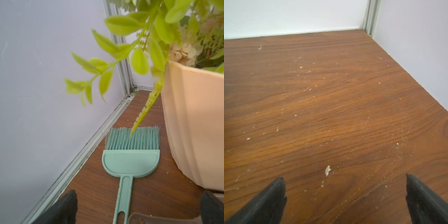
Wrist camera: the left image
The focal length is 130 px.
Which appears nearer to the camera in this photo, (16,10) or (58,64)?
(16,10)

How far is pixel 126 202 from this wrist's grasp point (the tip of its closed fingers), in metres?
0.14

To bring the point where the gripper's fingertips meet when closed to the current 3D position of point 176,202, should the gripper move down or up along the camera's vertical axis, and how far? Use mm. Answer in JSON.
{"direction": "down", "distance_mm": 79}

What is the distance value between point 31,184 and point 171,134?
11.30 inches

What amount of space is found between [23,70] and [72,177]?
210mm

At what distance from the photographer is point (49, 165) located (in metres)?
0.30

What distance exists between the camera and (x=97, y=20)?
0.36m

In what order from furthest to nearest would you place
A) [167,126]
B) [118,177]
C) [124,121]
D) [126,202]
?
1. [124,121]
2. [118,177]
3. [126,202]
4. [167,126]

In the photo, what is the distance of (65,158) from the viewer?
33.1 centimetres

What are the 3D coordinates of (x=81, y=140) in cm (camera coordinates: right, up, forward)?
(-7.8, -7.5, 36.2)

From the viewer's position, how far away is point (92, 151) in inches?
13.13

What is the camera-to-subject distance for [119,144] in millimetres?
289

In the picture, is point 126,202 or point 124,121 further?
point 124,121

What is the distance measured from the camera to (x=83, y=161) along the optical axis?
322 mm

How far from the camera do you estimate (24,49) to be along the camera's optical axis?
0.831 ft

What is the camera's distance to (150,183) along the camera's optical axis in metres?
0.21

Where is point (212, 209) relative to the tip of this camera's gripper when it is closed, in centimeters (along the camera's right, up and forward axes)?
(4.1, -0.2, -2.8)

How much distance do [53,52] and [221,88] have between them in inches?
11.96

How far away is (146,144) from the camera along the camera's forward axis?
267 mm

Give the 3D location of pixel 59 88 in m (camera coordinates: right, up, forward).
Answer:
(-0.111, 0.048, 0.306)

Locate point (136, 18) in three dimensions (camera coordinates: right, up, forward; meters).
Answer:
(0.017, 0.057, 0.083)

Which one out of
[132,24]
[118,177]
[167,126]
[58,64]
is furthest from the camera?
[58,64]

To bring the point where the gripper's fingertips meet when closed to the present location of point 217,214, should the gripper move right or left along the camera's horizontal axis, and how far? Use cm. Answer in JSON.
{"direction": "right", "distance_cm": 4.0}

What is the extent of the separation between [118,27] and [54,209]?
0.11 metres

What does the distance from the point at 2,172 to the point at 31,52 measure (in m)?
0.20

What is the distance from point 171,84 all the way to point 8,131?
272mm
